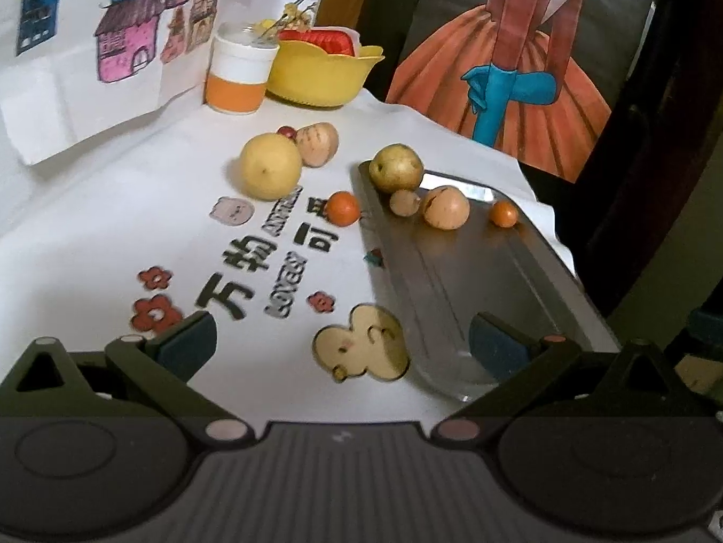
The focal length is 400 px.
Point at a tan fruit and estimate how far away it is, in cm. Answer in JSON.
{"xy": [269, 163], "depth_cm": 30.7}
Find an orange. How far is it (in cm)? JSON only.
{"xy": [343, 208], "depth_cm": 32.8}
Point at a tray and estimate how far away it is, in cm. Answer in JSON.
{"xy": [506, 273], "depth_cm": 34.5}
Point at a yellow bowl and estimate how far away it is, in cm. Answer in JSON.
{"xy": [311, 76], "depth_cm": 52.0}
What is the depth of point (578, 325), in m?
0.30
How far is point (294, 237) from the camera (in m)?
0.31
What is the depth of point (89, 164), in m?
0.29
